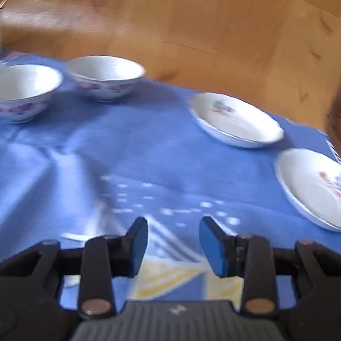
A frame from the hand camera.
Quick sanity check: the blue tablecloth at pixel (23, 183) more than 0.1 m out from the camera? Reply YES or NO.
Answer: YES
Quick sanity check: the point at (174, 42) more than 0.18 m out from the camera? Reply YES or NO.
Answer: YES
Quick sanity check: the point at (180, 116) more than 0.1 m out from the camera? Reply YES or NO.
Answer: YES
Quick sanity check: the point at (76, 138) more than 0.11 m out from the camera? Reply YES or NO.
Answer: YES
